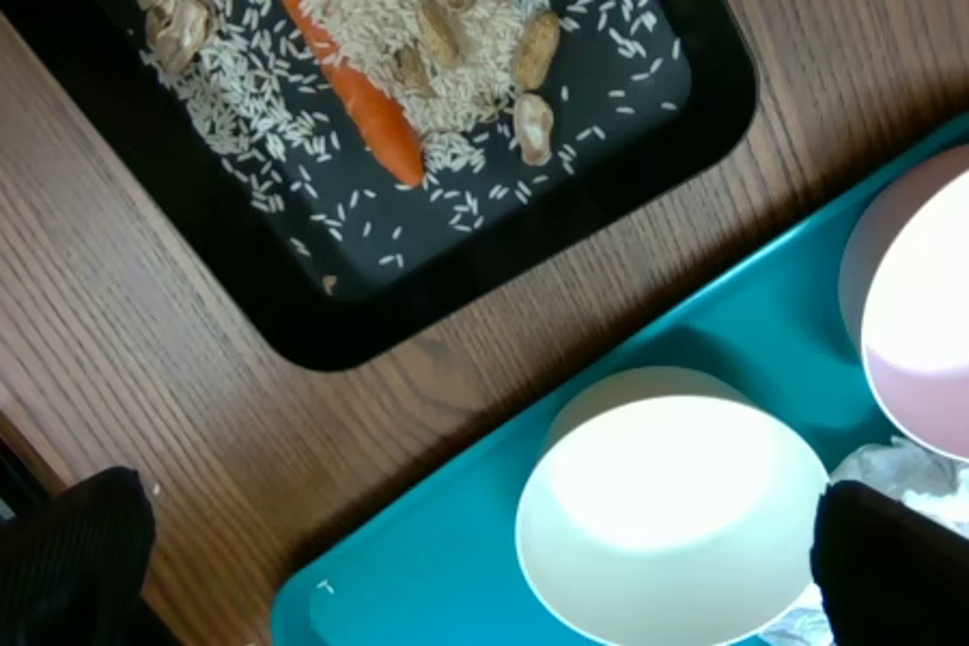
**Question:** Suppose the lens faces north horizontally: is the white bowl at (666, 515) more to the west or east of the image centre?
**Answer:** East.

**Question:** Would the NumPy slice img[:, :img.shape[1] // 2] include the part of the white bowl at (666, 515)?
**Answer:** No.

